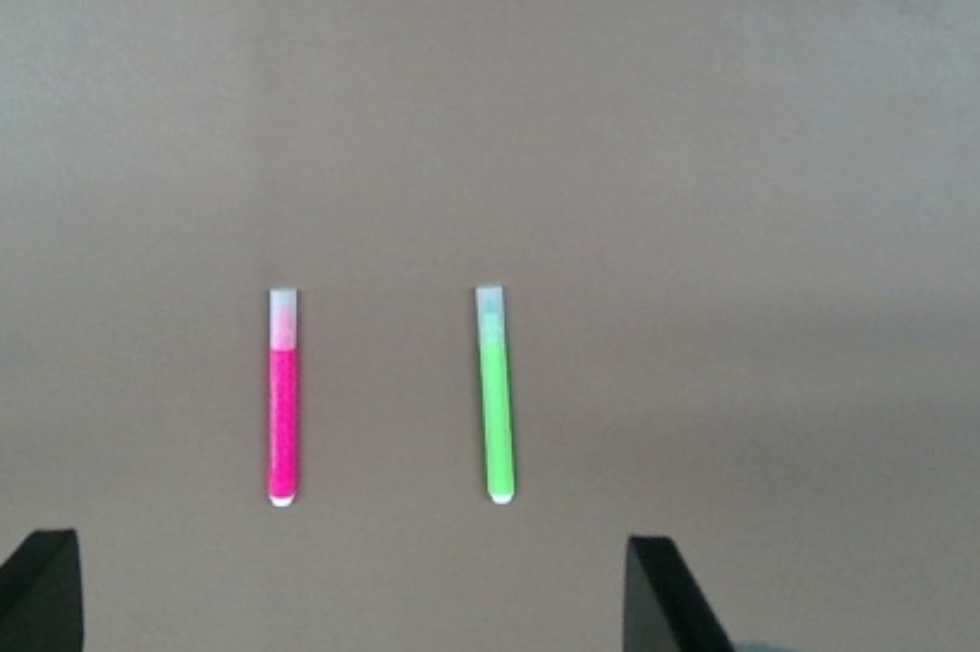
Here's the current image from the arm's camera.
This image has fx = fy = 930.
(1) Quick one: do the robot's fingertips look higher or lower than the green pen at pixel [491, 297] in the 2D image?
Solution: lower
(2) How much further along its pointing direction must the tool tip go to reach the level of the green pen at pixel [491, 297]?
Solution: 0.392 m
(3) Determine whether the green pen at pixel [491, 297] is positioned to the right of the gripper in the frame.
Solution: yes
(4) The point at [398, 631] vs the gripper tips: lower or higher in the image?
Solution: lower
